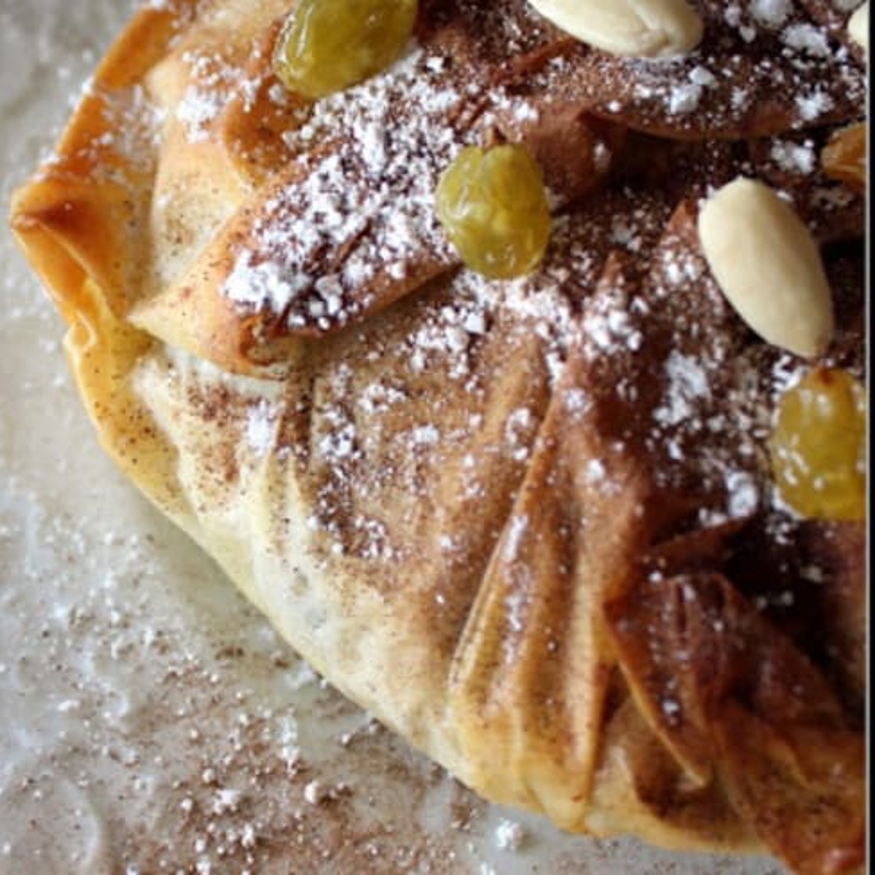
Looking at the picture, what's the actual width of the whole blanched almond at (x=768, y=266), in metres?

0.011 metres.

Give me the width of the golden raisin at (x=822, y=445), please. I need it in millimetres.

10 millimetres.

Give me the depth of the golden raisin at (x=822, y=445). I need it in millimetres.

271 millimetres.

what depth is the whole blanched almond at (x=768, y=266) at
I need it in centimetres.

27.4 centimetres.

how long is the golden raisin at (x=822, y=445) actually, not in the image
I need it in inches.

0.6 inches.

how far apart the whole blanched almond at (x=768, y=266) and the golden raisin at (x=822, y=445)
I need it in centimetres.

2.0 centimetres.

